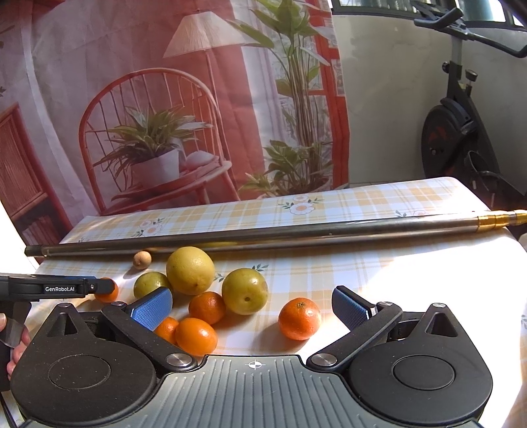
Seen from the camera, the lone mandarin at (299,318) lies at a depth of 0.195 meters.
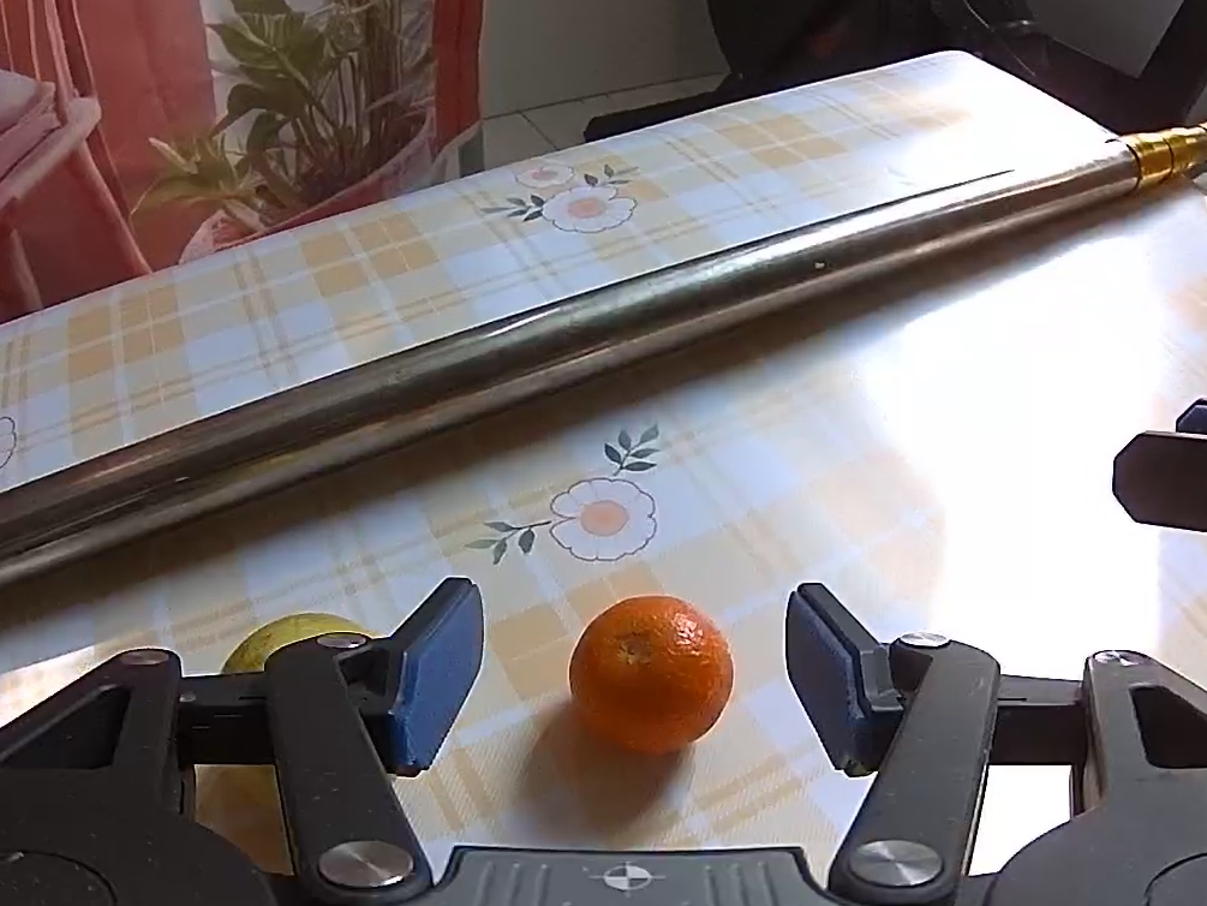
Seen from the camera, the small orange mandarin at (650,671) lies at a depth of 0.192 meters.
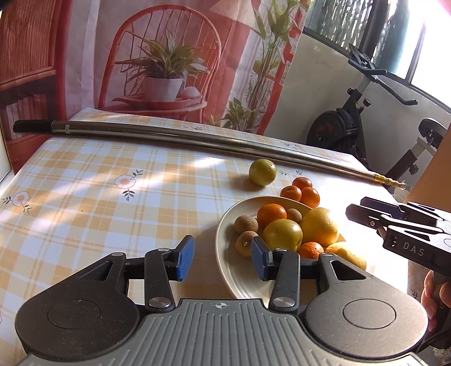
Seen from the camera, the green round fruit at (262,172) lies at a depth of 0.338 meters.
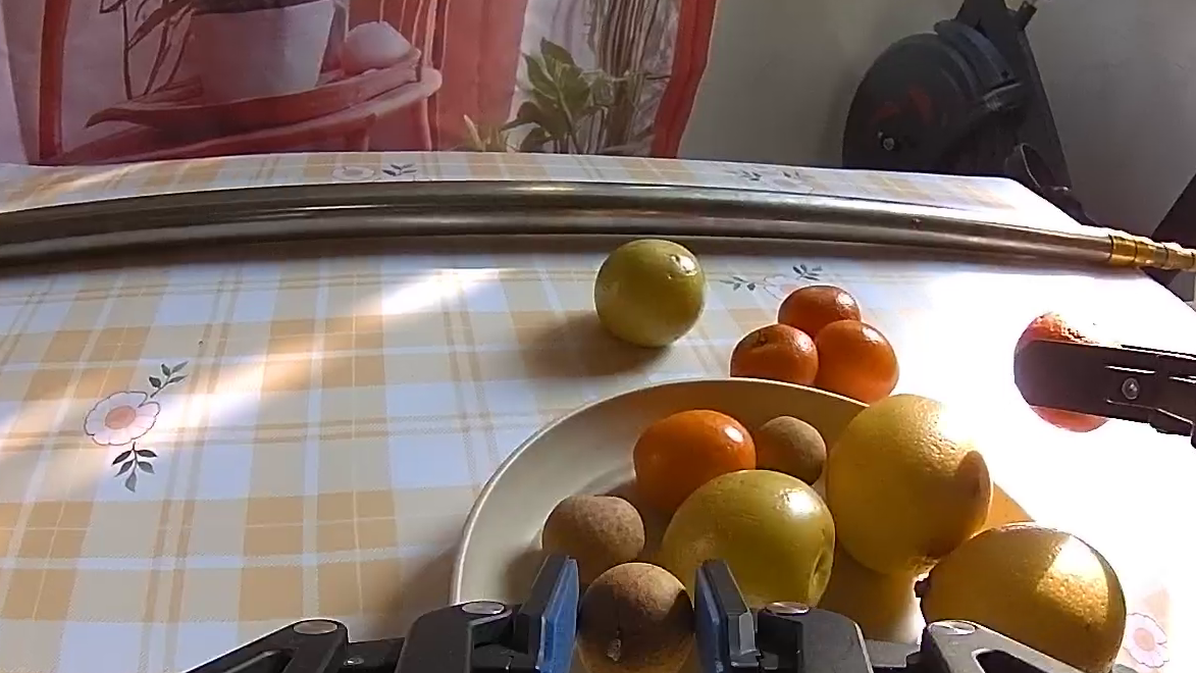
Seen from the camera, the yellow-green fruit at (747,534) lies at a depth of 0.187 meters.
